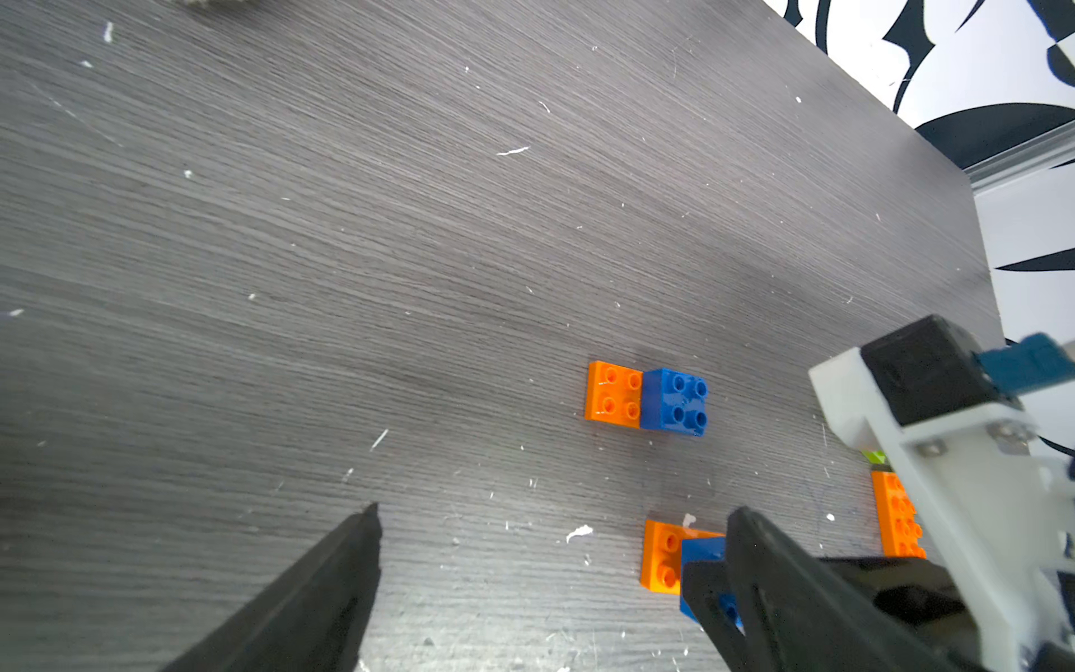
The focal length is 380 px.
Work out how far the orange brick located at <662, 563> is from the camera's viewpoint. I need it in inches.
about 8.2 in
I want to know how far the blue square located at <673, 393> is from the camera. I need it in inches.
about 8.3 in
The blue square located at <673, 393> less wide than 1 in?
no
